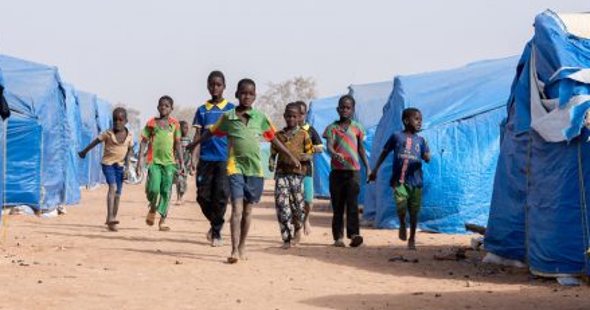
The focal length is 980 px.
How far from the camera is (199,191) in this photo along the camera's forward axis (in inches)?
472

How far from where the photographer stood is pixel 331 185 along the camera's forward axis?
1259cm

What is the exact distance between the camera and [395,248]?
12333 mm

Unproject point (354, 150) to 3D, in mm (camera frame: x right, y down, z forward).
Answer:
(735, -50, 12253)

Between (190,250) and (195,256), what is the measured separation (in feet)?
2.60

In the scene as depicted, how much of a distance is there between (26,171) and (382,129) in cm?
660

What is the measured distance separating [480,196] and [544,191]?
21.5 ft

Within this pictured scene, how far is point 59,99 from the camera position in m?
20.6

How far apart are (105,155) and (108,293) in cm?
718

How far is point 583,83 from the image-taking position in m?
8.64

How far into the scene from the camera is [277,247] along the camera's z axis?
1213 cm

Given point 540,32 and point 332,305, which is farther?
point 540,32

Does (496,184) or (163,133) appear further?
(163,133)

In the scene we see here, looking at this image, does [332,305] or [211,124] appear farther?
[211,124]

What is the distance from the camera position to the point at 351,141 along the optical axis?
1231cm

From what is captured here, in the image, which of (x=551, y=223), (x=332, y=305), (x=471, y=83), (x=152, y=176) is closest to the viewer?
(x=332, y=305)

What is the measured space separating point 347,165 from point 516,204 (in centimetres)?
271

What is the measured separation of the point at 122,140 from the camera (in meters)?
14.8

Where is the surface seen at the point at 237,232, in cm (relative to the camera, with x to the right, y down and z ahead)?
(-61, 82, 1031)

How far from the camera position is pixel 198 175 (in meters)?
11.9

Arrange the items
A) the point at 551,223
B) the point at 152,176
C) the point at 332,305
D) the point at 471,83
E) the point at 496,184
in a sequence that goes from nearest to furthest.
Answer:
the point at 332,305, the point at 551,223, the point at 496,184, the point at 152,176, the point at 471,83

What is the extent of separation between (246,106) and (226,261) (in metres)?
1.62

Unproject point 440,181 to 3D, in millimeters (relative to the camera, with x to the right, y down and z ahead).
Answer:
(2264, 419, 15394)
